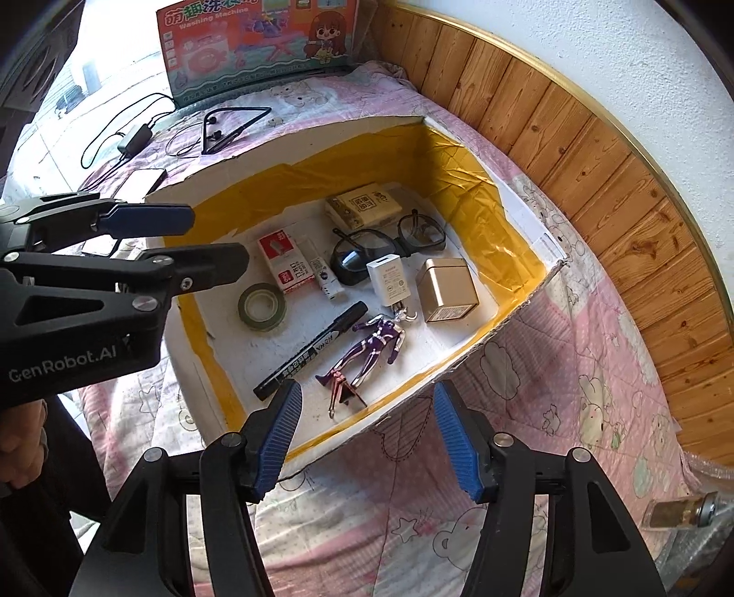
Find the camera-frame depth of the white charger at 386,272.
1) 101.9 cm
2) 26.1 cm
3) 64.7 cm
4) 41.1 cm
2) 26.1 cm
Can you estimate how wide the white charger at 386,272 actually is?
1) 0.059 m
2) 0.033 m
2) 0.033 m
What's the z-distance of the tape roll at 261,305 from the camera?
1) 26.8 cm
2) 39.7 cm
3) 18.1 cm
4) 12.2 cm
1) 26.8 cm
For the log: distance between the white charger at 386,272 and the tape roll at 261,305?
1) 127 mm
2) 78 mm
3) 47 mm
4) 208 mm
1) 127 mm
